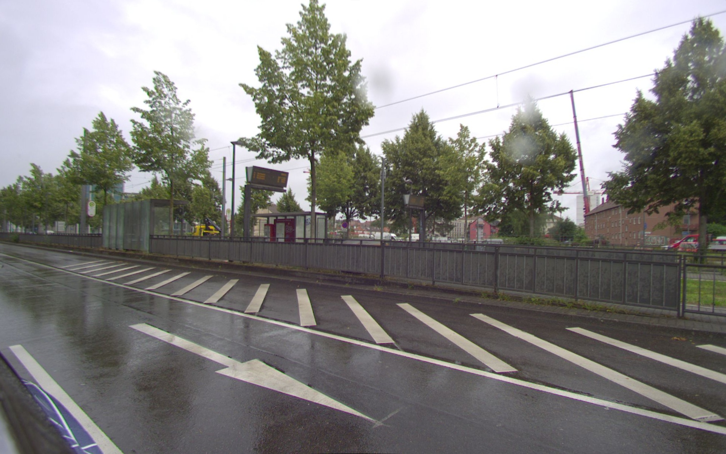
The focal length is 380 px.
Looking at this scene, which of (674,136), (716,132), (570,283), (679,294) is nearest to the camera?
(679,294)

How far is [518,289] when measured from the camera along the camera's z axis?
730 centimetres

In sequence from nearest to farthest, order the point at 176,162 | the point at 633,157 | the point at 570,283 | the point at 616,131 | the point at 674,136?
the point at 570,283 → the point at 176,162 → the point at 674,136 → the point at 633,157 → the point at 616,131

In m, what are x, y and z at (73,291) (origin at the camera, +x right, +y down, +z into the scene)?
(-7.40, 1.65, 9.83)

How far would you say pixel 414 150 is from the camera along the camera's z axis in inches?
1331

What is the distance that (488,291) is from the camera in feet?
25.7

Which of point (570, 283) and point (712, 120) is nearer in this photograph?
point (570, 283)

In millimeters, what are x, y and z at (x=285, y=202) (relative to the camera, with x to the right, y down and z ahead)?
(-9262, -2843, 48369)

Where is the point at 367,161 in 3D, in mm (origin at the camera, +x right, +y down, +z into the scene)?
(1100, -6754, 40828)

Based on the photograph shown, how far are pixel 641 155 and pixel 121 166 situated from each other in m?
33.5

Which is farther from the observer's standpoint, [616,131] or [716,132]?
[616,131]

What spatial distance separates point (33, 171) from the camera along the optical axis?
37.0 metres

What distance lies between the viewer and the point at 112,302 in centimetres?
818

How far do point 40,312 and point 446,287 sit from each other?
316 inches

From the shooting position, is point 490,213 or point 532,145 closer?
point 532,145

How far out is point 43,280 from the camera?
497 inches

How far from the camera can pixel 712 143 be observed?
72.9 feet

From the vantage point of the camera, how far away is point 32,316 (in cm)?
675

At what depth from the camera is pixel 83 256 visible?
23.4 meters

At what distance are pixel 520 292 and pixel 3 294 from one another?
12361 mm

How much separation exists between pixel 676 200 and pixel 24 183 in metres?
63.2

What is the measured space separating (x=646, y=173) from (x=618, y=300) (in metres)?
24.9

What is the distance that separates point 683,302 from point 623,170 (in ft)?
80.6
